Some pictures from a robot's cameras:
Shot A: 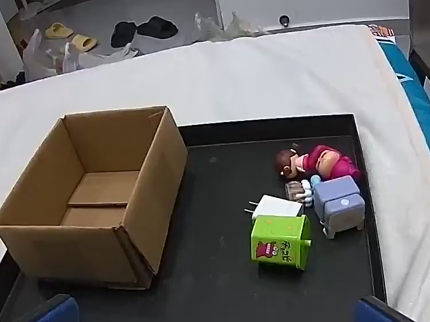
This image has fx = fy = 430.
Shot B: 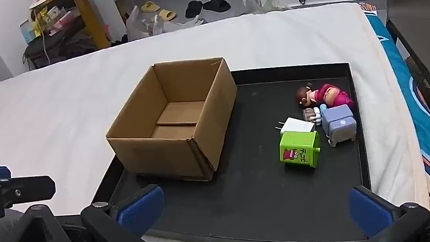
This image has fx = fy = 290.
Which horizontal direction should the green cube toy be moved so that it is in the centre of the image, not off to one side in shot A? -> left
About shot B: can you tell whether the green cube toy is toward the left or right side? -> right
